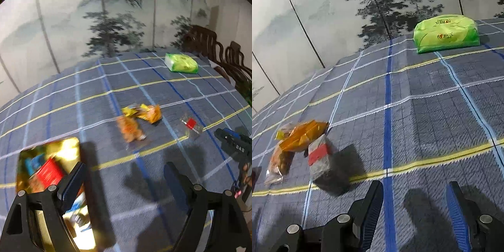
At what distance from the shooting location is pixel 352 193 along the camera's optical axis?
0.166m

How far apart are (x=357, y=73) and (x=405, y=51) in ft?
0.420

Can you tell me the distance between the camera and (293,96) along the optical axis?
0.551 m

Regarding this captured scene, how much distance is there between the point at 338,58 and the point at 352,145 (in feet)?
3.450

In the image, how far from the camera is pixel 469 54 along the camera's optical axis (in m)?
0.277

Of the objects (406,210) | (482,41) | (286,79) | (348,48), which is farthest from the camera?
(286,79)

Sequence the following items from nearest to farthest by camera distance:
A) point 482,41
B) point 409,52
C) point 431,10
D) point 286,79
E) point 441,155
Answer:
point 441,155 → point 482,41 → point 409,52 → point 431,10 → point 286,79

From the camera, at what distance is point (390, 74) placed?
32.8 centimetres

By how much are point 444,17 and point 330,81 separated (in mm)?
331

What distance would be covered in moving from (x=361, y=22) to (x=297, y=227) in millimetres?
1108

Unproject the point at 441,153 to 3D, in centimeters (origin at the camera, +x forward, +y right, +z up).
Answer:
(15.4, 5.9, -2.6)

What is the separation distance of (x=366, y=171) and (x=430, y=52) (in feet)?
0.949

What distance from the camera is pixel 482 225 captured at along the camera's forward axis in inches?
2.31

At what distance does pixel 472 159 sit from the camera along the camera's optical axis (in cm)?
13.4

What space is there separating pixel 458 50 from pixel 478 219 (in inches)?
12.95

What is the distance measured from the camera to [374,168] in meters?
0.177

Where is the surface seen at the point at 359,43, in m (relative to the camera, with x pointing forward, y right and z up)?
(1.040, -0.136, 0.525)

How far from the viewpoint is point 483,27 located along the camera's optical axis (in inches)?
15.05

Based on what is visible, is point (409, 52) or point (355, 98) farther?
point (409, 52)

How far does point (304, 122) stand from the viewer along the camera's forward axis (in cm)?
34.4

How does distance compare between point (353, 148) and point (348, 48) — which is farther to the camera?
point (348, 48)

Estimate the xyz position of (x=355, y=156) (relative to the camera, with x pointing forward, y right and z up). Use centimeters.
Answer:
(20.2, -2.7, -3.5)

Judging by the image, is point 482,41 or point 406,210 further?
point 482,41
